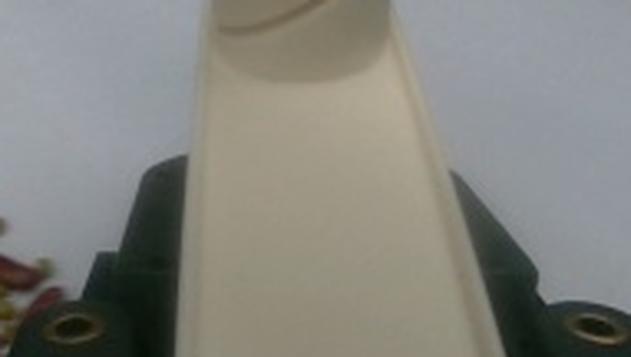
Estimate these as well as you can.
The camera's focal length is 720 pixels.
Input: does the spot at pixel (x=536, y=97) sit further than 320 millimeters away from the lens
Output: No
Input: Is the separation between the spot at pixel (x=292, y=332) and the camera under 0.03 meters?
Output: No
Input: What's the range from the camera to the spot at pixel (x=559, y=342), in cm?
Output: About 7.4 centimeters
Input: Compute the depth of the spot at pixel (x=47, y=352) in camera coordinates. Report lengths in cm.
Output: About 6.7 centimeters
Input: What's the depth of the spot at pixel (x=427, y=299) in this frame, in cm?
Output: About 7.8 centimeters
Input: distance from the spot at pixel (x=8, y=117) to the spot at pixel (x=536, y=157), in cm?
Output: About 16.2 centimeters
